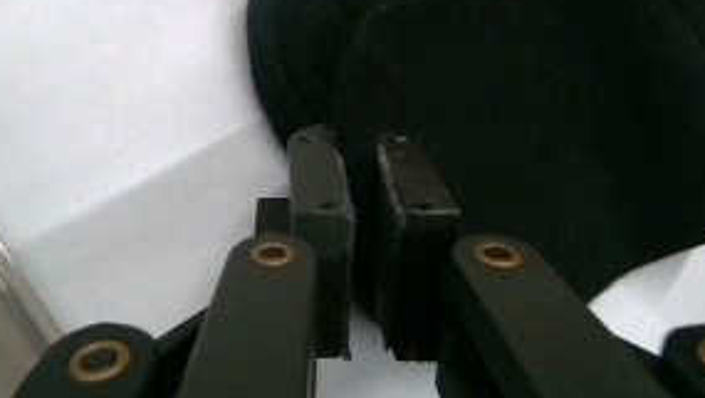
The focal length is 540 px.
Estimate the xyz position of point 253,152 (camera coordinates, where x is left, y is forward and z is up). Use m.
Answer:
(0.021, 0.112, 0.010)

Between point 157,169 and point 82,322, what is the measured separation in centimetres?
3.1

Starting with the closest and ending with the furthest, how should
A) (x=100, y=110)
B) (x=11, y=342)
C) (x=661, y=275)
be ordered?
(x=11, y=342), (x=100, y=110), (x=661, y=275)

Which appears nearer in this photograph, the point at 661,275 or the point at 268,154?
the point at 268,154

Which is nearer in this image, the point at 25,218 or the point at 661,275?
the point at 25,218

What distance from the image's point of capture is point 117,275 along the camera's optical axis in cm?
9.2

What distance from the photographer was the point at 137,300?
9.2 centimetres

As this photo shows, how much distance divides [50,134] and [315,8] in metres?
0.064

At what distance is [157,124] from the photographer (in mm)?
104

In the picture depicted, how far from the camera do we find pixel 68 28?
101 millimetres

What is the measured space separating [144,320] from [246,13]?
7.2 centimetres

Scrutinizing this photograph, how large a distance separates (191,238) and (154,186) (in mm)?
12

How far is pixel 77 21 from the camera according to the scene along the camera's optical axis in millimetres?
103

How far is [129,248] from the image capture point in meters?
0.094

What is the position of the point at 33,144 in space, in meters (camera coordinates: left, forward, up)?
(0.058, 0.091, 0.010)

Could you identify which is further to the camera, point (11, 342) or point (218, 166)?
point (218, 166)

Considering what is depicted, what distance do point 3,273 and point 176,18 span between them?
0.209ft

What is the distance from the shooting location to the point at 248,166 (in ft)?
0.362

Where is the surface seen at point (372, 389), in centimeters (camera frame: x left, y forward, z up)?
(-0.3, 10.8, -3.7)

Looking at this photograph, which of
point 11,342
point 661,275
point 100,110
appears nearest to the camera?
point 11,342

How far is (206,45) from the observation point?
0.115 m

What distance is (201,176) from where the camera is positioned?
105mm

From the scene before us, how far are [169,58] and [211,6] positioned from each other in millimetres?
18
